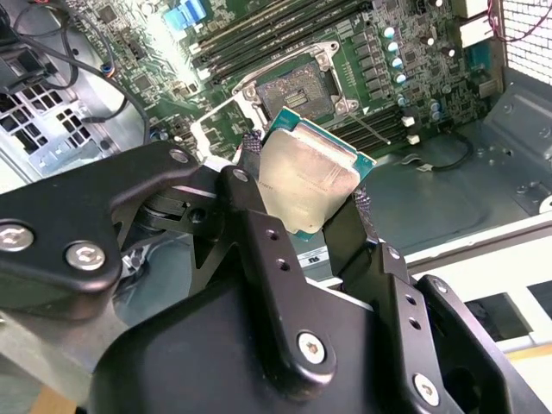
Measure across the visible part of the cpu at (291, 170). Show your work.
Actual size ~ 4.2 cm
Edge pixels: (260, 152), (343, 202)
Size in pixels = sqrt((343 - 260)**2 + (202 - 152)**2) = 97 px
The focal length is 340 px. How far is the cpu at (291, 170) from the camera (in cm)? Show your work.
Distance = focal length * actual size / size in pixels = 340 * 4.2 / 97 = 14.7 cm
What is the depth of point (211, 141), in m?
0.343
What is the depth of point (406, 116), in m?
0.309
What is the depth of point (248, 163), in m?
0.130
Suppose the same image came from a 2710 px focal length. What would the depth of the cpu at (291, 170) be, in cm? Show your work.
Distance = focal length * actual size / size in pixels = 2710 * 4.2 / 97 = 117.3 cm
